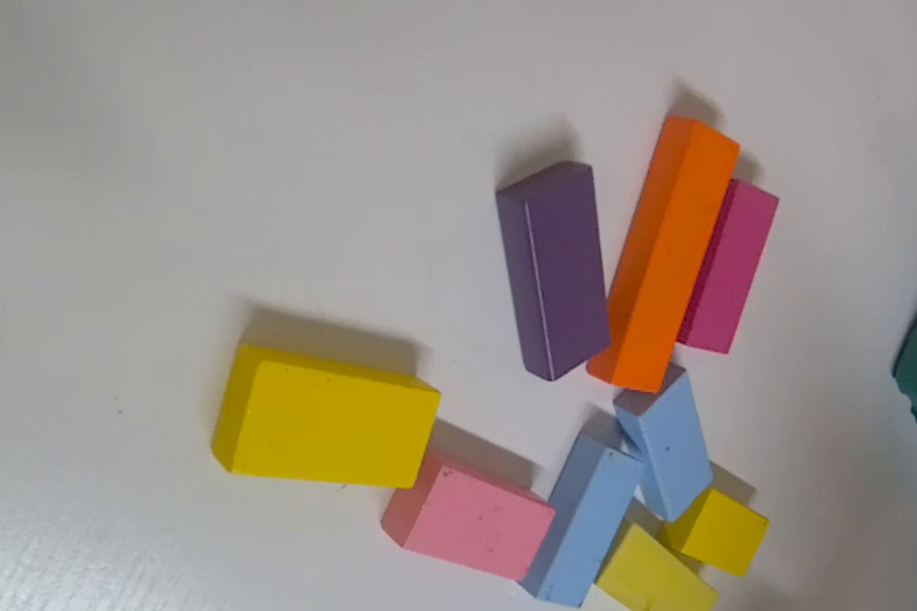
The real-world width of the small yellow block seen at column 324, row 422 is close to 1.2 inches.
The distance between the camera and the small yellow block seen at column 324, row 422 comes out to 8.3 inches.
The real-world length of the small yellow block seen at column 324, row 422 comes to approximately 2.4 inches.
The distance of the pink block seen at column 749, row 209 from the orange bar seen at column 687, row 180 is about 1.5 inches.
